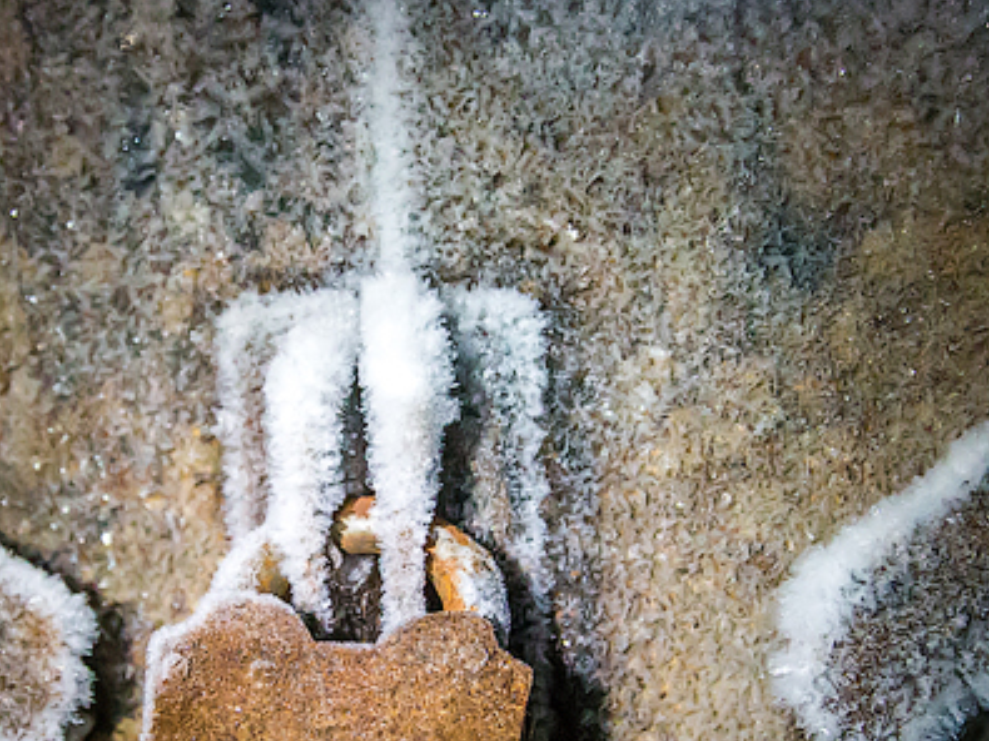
Prompt: Tell me the distance from the viewpoint to the padlock shackle @ (356, 536).
Response: Around 13.3 in.

Prompt: Please tell me the depth of pixel (807, 369) as seen from the camera.
Response: Around 13.7 in.

Prompt: How far into the scene is pixel (471, 183), counting from the camera?
Response: Around 13.7 in.

Prompt: Is pixel (58, 23) less than 20 in out from the lens?
Response: Yes.

Prompt: Straight-line distance, pixel (471, 183) to the padlock shackle @ (356, 536)?
Response: Around 3.4 in.

Prompt: Does pixel (239, 301) lie beyond 9.9 in of the camera?
Response: Yes.

